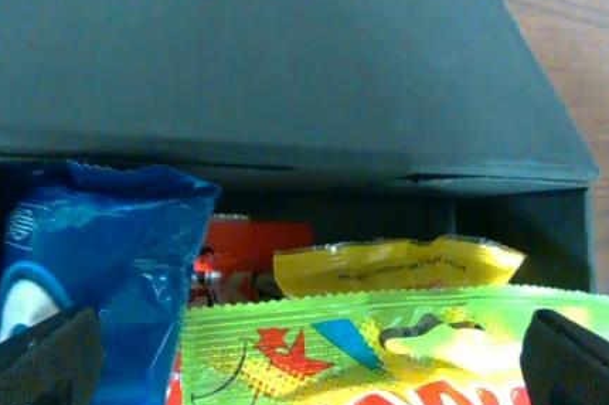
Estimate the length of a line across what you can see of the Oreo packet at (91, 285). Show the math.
True size ~ 4.0 cm
Edges: (4, 262), (183, 309)
Apparent size = sqrt((183 - 4)**2 + (309 - 262)**2) = 185 px
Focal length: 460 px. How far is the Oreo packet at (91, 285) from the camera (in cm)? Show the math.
Depth = focal length * true size / apparent size = 460 * 4.0 / 185 = 9.9 cm
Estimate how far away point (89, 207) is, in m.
0.10
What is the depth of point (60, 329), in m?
0.08
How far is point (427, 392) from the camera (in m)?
0.12
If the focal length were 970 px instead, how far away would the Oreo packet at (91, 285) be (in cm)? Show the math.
Depth = focal length * true size / apparent size = 970 * 4.0 / 185 = 21.0 cm
